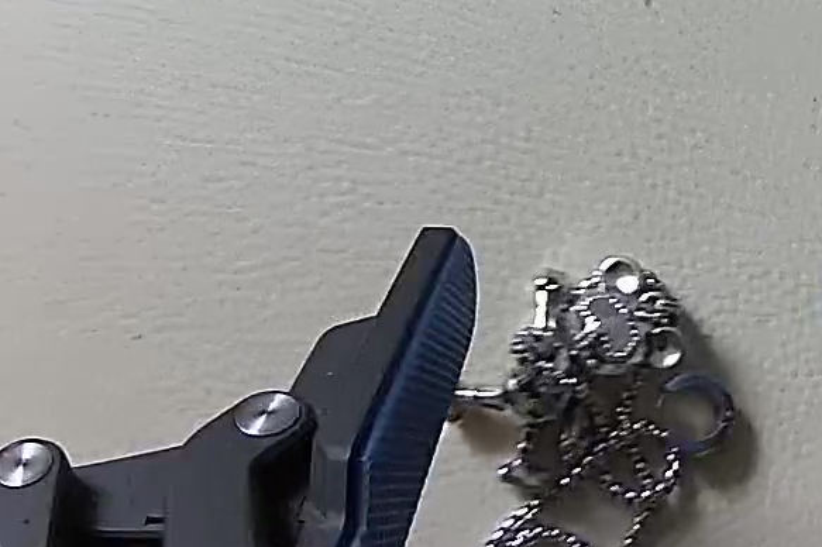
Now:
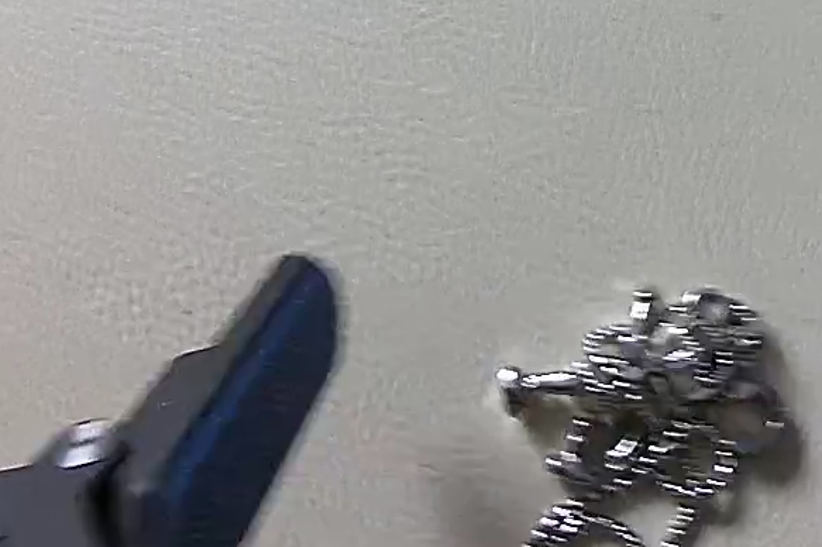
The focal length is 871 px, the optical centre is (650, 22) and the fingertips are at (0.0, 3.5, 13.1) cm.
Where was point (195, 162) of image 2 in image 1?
[143, 189]
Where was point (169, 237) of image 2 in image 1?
[124, 266]
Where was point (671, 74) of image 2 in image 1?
[610, 61]
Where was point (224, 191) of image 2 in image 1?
[173, 216]
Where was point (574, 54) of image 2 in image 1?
[510, 48]
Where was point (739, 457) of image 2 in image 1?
[685, 455]
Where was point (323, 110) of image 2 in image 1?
[265, 128]
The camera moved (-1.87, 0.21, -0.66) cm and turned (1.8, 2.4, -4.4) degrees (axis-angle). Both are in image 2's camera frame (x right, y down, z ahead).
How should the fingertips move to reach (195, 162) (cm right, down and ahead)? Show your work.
Same point in image 1: (143, 189)
Lens distortion: too large to triangulate
Depth by eye ≈ 13.2 cm
Right of the camera ≈ -7.7 cm
Down from the camera ≈ 2.4 cm
From the fingertips = (right, down, depth) − fingertips = (-7.7, 2.4, 13.2) − (0.0, 3.5, 13.1) = (-7.7, -1.1, 0.1) cm
Would the fingertips close on that exact spot? no
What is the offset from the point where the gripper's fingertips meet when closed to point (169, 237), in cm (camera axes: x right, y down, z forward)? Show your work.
Same point in image 1: (124, 266)
Lens distortion: too large to triangulate
Depth by eye ≈ 12.6 cm
Right of the camera ≈ -8.0 cm
Down from the camera ≈ 3.6 cm
From the fingertips = (right, down, depth) − fingertips = (-8.0, 3.6, 12.6) − (0.0, 3.5, 13.1) = (-8.0, 0.1, -0.5) cm
Would the fingertips close on that exact spot? no
